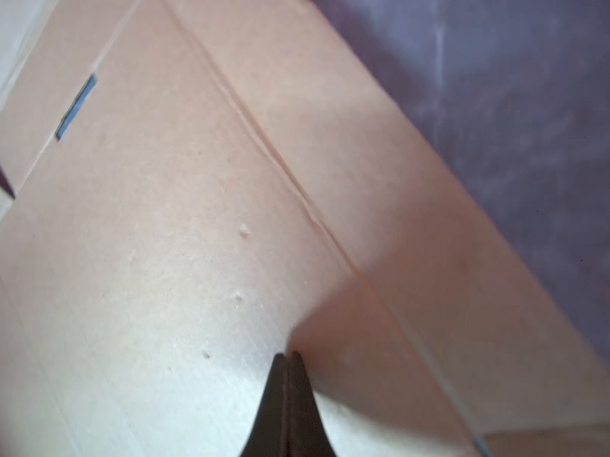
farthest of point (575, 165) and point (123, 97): Point (123, 97)
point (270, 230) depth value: 0.09 meters
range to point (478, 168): 0.08 meters
